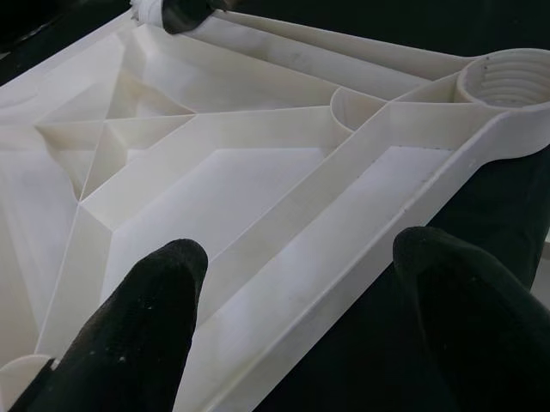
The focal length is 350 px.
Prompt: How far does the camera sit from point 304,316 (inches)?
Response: 5.1in

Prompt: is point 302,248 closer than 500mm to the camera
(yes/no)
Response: yes

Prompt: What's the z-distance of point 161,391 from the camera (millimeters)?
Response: 68mm

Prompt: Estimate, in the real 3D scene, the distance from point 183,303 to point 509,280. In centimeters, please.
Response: 6.8cm

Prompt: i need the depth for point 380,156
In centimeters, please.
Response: 20.8cm

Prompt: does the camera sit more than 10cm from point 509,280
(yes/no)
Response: no

